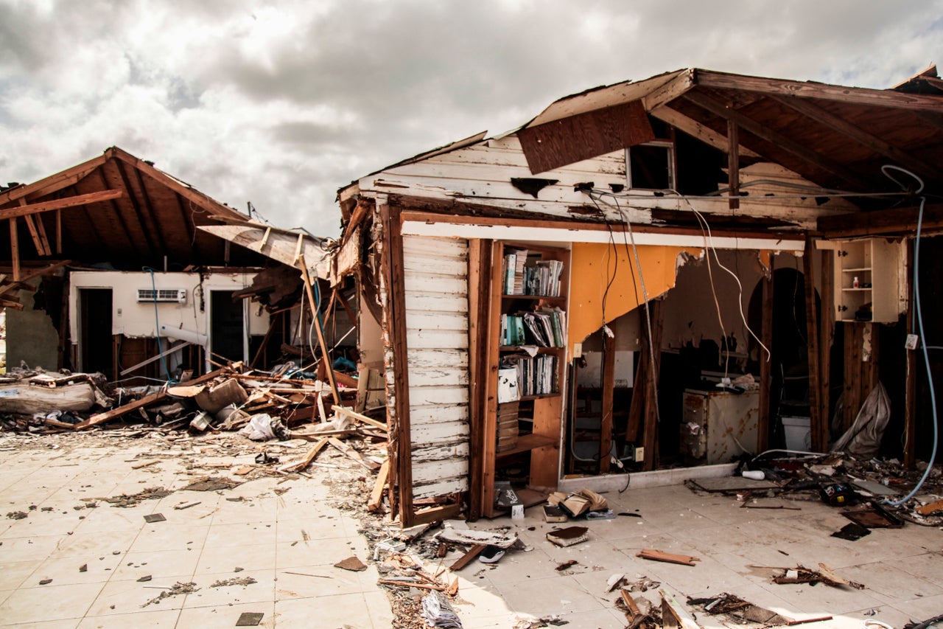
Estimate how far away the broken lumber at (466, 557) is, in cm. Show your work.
Endpoints: (453, 571), (482, 544)
True span ≈ 32.8 cm
Apparent span = √((482 − 453)² + (571 − 544)²) = 40 px
Focal length ≈ 580 px
Depth = focal length × true span ÷ apparent span = 580 × 32.8 ÷ 40 = 475.6 cm
